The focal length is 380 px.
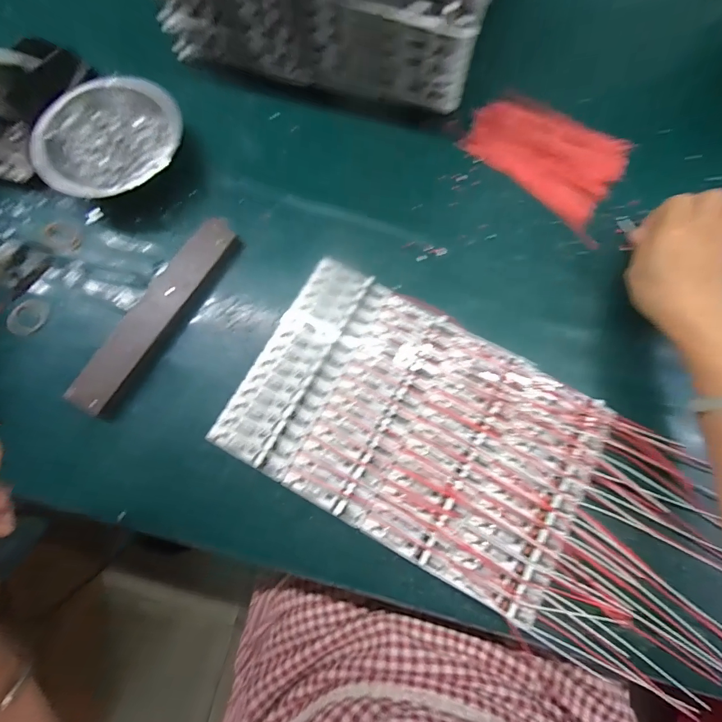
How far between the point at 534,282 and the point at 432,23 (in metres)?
0.24

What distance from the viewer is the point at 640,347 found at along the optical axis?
0.38 metres

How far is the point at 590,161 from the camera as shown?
1.294 feet

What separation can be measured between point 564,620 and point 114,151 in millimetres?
575

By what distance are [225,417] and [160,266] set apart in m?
0.16

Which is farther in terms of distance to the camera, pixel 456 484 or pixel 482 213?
pixel 482 213

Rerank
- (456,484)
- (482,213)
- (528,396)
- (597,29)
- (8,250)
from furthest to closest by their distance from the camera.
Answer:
1. (597,29)
2. (482,213)
3. (528,396)
4. (456,484)
5. (8,250)

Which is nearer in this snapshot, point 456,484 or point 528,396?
point 456,484

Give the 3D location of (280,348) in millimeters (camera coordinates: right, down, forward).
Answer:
(-72, -11, 346)

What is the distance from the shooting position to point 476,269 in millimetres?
394

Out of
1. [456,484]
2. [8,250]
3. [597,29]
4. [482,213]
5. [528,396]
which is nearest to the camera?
[8,250]

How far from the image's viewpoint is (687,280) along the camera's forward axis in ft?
1.01

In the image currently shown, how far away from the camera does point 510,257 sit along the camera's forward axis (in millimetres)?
388

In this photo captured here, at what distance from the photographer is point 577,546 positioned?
1.021 feet

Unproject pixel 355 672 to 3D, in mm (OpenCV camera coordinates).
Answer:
(-5, 267, 329)

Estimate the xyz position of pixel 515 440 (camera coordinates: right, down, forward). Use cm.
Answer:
(13.3, 6.8, 32.9)

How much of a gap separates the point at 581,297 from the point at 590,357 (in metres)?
0.06

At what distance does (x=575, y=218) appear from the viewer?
0.39 metres

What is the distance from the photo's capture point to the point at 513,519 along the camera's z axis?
31.2 centimetres

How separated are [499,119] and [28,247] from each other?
428 millimetres

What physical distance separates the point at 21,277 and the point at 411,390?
0.29 metres

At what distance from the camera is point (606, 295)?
37.7 centimetres

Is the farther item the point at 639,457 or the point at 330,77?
the point at 330,77
